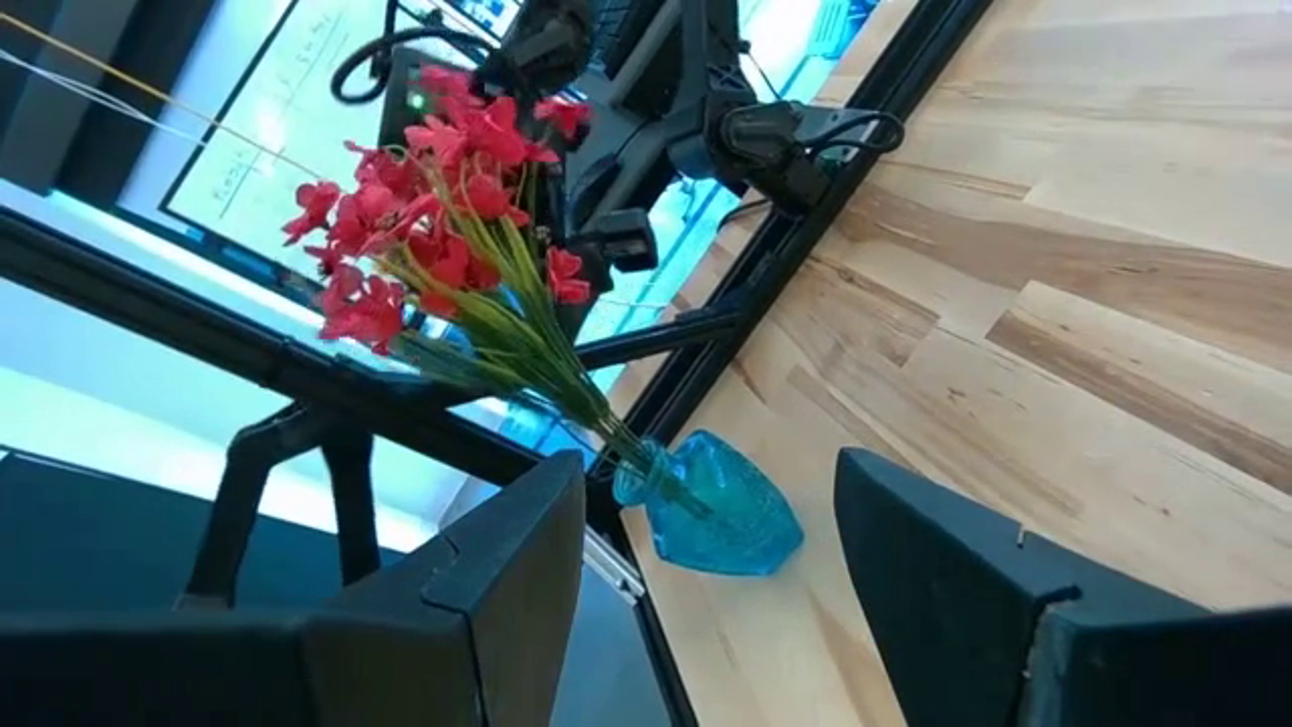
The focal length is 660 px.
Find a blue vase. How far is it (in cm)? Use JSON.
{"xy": [723, 526], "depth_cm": 39.9}
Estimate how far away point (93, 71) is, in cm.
255.2
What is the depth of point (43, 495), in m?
2.03
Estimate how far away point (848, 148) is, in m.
0.58
